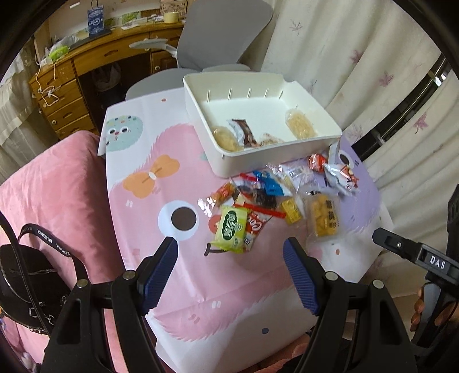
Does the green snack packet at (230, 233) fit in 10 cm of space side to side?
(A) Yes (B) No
A
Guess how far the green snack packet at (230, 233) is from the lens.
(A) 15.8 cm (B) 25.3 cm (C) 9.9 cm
B
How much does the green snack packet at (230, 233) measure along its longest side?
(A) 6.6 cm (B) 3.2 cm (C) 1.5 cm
A
